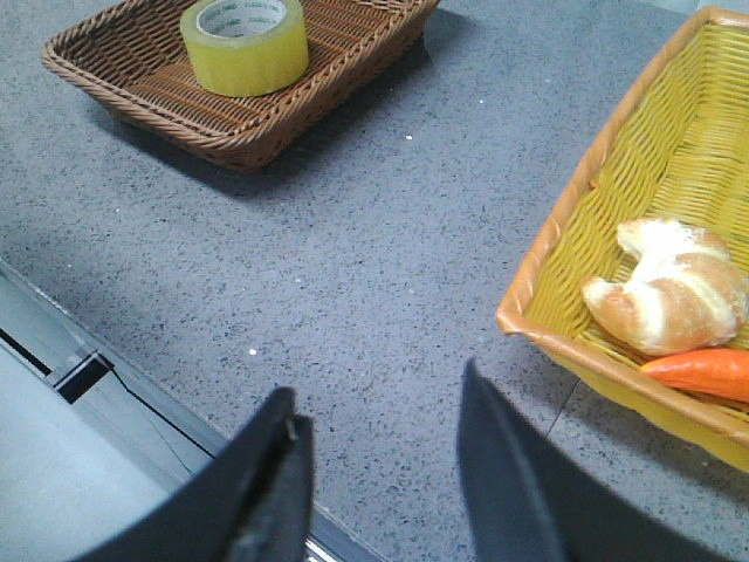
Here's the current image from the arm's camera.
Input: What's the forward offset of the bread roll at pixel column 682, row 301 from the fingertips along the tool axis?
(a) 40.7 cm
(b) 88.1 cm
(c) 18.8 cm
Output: c
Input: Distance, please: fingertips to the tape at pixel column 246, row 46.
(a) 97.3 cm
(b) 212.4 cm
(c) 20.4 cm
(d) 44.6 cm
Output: d
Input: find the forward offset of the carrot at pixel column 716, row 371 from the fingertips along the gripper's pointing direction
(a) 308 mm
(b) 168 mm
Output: b
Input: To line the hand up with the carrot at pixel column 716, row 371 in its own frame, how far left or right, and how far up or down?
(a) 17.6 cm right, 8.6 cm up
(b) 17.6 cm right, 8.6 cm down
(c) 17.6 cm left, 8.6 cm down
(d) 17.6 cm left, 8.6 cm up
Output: b
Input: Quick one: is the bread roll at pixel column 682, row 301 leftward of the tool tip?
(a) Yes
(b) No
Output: b
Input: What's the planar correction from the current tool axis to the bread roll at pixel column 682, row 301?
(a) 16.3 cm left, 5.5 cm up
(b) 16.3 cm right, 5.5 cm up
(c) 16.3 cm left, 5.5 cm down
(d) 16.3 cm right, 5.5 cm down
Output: d
